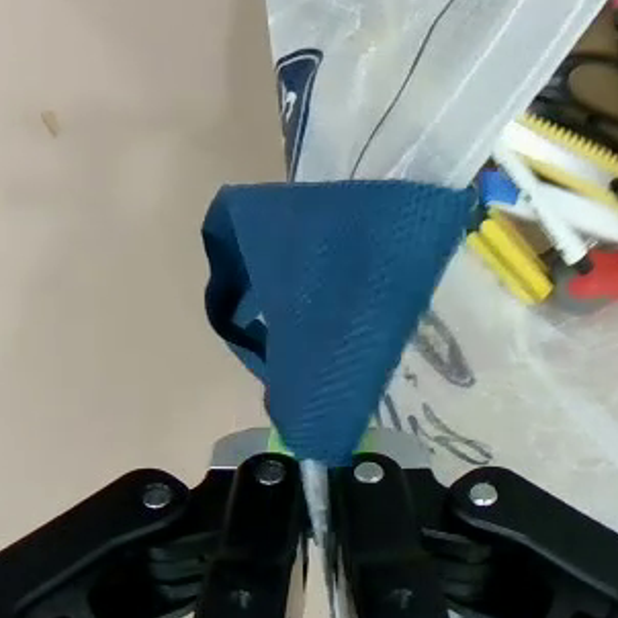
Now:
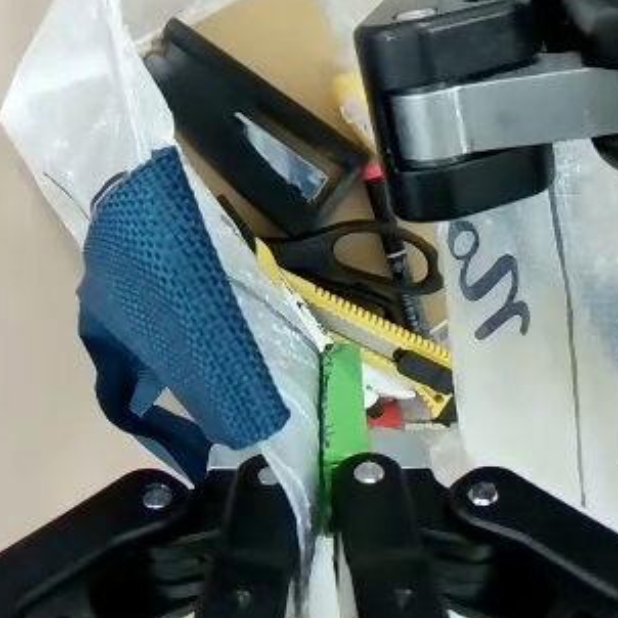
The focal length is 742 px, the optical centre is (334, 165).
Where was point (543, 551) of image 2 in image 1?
on the gripper
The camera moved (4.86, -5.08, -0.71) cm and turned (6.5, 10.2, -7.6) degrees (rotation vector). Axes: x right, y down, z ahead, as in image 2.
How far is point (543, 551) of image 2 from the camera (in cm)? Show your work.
Match in image 1: it moves with the camera, so can't triangulate
Depth by eye ≈ 8.5 cm
